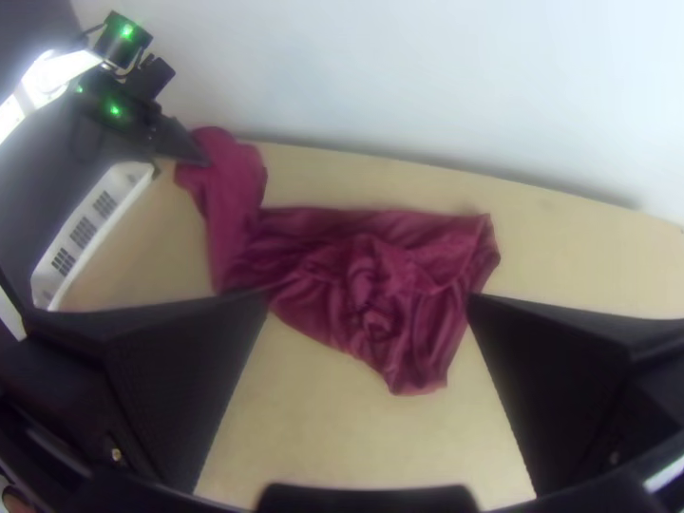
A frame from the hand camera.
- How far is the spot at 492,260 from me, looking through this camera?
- 41.1 cm
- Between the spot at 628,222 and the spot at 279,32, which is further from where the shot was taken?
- the spot at 279,32
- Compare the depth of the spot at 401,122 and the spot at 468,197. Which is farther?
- the spot at 401,122
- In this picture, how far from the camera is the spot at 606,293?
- 34.1 cm
